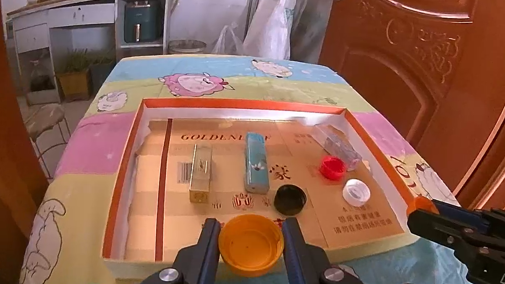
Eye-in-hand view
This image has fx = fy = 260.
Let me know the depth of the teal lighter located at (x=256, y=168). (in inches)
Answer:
10.4
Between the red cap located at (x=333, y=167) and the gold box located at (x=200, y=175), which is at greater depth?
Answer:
red cap
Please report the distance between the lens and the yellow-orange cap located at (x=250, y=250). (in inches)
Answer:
4.6
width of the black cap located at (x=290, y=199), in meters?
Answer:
0.030
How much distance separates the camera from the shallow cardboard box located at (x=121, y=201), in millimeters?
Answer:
204
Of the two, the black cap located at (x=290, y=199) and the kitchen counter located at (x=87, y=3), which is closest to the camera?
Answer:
black cap
